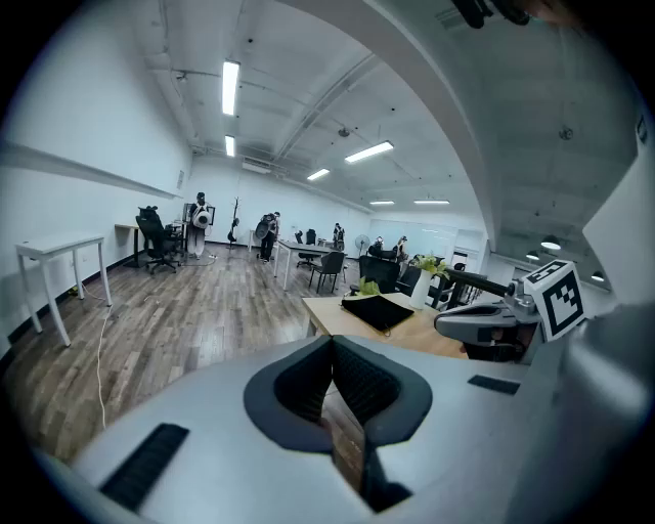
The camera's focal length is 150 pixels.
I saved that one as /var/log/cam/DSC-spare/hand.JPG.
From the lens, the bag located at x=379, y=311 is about 0.68 meters away.
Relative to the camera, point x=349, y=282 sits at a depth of 3.76 meters.
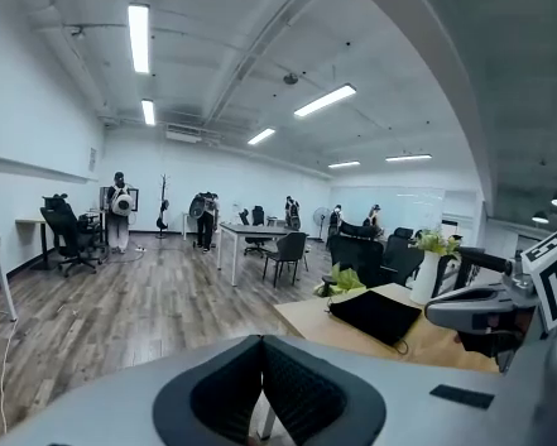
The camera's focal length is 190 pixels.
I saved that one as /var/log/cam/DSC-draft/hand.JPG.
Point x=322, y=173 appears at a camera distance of 6.73 meters.
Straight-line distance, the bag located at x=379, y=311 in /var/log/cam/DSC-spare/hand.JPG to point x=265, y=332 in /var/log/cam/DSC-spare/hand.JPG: 1.23 meters.
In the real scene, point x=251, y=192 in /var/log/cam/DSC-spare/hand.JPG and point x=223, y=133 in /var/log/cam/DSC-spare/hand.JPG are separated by 2.05 meters, point to point.
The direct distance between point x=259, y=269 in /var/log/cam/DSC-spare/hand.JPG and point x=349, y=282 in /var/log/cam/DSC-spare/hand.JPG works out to 2.12 meters.
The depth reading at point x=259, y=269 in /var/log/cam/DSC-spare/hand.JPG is 3.18 meters.
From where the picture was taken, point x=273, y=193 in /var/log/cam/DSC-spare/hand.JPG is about 5.01 meters away.
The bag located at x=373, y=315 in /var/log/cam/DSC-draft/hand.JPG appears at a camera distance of 0.55 meters.
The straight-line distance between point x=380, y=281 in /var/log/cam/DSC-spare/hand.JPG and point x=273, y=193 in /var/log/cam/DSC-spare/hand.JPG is 4.89 meters.
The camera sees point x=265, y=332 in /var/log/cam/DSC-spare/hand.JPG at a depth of 1.41 meters.
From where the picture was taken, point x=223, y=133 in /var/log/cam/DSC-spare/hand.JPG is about 2.85 meters away.
